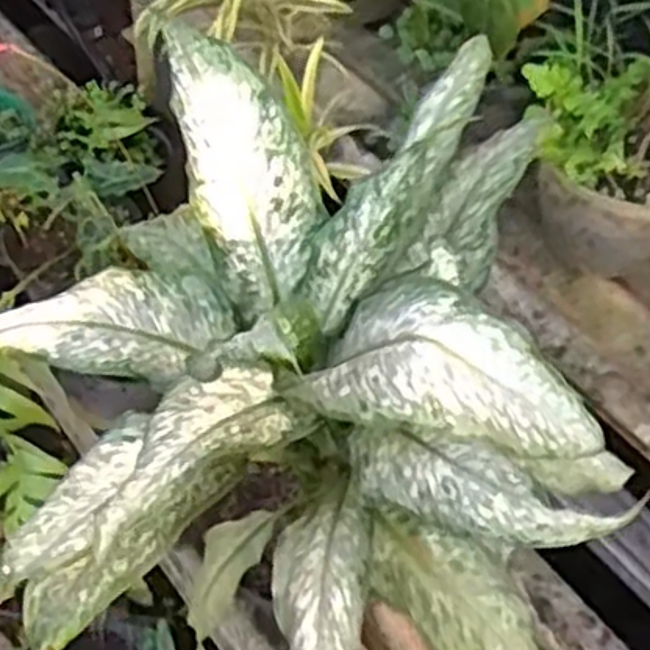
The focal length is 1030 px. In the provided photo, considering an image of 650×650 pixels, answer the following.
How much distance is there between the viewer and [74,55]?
1.857 metres

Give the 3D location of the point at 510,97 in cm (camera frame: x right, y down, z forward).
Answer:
(18.7, -23.1, 107.5)

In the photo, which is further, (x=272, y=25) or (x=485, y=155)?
(x=272, y=25)

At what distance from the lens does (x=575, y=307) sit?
106.1 centimetres

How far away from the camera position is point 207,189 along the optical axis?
0.773m

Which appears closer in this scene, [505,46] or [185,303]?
[185,303]

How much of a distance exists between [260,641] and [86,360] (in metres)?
0.504

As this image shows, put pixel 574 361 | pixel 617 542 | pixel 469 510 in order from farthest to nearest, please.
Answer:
pixel 617 542 > pixel 574 361 > pixel 469 510

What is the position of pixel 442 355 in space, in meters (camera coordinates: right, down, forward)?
(0.072, 0.019, 0.643)

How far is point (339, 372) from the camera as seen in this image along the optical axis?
2.230ft

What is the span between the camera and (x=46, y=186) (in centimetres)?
124.8

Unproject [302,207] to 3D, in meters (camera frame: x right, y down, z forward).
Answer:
(-0.017, -0.087, 0.767)

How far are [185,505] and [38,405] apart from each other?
463mm

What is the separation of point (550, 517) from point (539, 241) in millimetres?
571

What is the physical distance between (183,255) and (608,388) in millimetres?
419

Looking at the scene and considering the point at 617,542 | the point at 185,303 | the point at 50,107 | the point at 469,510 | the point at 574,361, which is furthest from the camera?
the point at 50,107

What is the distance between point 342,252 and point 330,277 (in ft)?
0.071

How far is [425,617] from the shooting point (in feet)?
2.402

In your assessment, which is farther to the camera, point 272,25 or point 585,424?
point 272,25

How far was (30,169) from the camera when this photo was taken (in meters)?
1.230

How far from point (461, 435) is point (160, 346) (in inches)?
10.01

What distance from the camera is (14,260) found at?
1340 mm

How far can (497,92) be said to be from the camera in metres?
1.073
